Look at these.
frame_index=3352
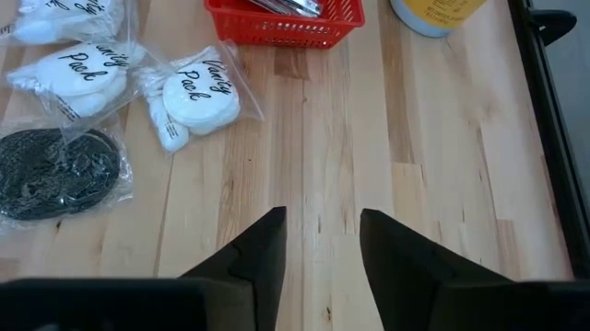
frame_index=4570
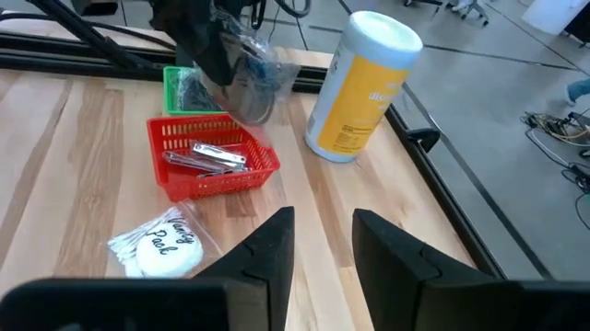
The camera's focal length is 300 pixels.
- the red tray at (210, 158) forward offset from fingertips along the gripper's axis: 315 millimeters.
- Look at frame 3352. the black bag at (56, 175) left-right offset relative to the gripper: Left 197 millimeters.
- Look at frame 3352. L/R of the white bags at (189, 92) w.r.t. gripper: Left.
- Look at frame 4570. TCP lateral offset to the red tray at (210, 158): Left 133 millimeters.
